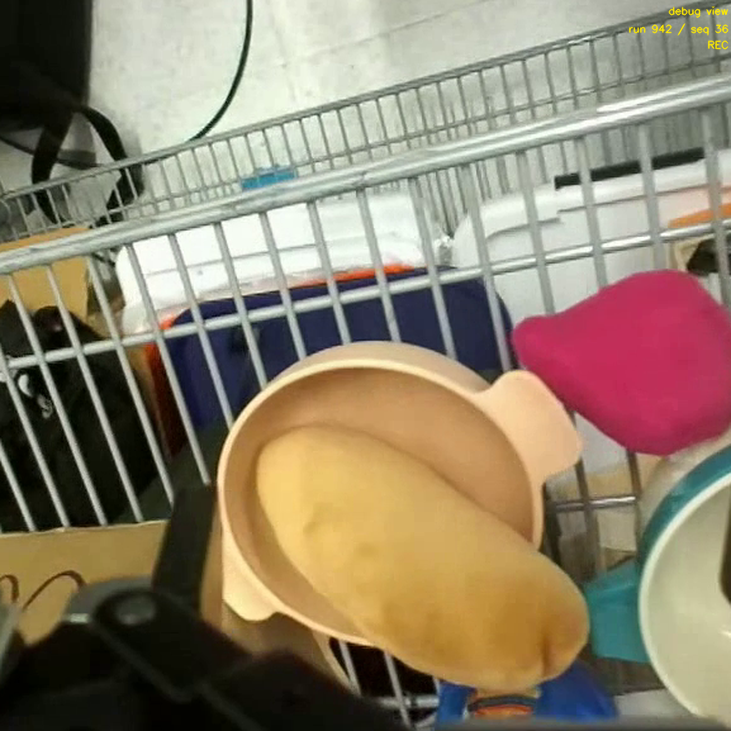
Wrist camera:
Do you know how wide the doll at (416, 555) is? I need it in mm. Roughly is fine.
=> 62 millimetres
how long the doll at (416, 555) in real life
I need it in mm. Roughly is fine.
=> 132 millimetres
